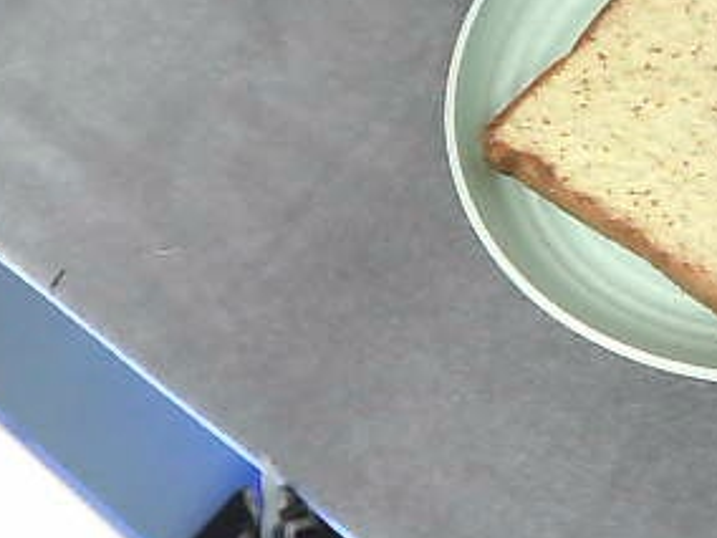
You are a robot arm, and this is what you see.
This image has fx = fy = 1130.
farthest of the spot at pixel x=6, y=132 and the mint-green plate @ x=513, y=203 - the spot at pixel x=6, y=132
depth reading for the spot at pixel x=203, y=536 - 11 centimetres
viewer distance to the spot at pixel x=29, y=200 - 46 centimetres
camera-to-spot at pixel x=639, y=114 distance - 37 centimetres
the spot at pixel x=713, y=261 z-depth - 34 centimetres
